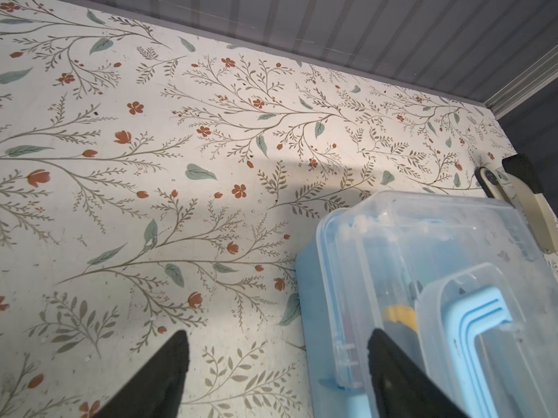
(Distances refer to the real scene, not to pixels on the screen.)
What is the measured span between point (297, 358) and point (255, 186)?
163 millimetres

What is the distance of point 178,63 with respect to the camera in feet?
0.996

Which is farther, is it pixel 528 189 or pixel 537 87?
pixel 537 87

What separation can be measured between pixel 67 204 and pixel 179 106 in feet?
0.488

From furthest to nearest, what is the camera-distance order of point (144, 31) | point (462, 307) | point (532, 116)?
point (532, 116)
point (144, 31)
point (462, 307)

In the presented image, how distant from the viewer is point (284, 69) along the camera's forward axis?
368 millimetres

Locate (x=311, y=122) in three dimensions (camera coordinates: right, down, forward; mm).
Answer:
(47, -116, 338)

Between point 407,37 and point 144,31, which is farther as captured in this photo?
point 407,37

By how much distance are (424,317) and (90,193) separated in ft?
0.873

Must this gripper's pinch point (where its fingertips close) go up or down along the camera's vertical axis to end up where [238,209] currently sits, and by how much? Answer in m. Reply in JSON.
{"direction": "up", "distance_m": 0.050}

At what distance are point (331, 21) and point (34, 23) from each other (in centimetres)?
39.4

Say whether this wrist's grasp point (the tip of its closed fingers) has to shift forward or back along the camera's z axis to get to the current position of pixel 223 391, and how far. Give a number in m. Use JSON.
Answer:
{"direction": "forward", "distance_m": 0.086}

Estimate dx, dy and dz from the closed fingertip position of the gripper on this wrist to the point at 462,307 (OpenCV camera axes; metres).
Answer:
(0.100, -0.002, 0.032)

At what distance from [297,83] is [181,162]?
221 millimetres

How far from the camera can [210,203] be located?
0.786ft

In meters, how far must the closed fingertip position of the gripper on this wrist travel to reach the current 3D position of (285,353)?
0.129

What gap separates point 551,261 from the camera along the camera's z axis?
0.381m

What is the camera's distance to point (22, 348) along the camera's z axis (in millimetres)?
156

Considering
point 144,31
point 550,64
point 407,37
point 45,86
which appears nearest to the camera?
point 45,86

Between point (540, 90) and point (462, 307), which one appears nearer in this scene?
point (462, 307)

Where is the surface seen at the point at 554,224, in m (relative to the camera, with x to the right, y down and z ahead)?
(0.411, 0.021, 0.350)

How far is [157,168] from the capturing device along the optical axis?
0.237 m

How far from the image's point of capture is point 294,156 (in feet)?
0.988

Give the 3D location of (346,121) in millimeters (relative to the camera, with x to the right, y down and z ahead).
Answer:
(105, -127, 365)

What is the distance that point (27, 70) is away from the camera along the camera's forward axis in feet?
0.774

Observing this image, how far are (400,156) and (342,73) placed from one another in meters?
0.171

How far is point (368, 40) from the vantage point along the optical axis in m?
0.425
